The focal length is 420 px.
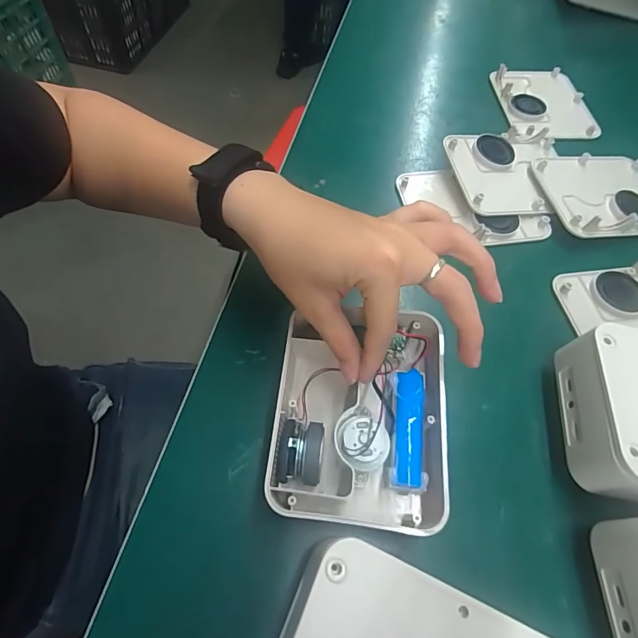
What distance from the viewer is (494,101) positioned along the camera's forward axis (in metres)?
0.49

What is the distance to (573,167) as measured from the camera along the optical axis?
0.41m

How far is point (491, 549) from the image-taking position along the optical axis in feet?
0.86

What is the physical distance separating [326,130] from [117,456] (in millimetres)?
397

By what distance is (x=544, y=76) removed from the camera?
0.51 meters

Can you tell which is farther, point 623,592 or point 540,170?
point 540,170

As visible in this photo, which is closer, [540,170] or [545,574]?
[545,574]

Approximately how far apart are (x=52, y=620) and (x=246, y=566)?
177mm

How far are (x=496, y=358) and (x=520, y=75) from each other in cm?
39.8

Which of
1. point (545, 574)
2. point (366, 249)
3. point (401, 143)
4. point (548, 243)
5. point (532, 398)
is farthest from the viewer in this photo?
point (401, 143)

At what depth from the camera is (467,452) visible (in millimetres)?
290

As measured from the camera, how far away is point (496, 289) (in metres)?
0.24

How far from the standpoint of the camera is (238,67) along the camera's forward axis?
1.74 meters

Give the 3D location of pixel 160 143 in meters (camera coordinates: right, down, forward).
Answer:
(-0.105, -0.116, 0.266)

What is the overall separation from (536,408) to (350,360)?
15.3 centimetres

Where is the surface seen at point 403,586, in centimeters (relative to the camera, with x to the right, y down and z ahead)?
(3.8, 12.2, 20.3)

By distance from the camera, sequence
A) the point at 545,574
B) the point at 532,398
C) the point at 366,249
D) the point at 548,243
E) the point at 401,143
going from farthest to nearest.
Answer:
the point at 401,143 > the point at 548,243 > the point at 532,398 > the point at 545,574 > the point at 366,249

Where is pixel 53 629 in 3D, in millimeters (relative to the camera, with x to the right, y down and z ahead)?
(-195, 226, 319)

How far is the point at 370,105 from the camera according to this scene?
1.532 feet

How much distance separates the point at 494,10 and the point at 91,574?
938 mm

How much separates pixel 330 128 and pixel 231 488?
1.220 ft

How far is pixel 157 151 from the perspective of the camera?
0.27 metres

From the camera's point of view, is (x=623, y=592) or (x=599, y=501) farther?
(x=599, y=501)
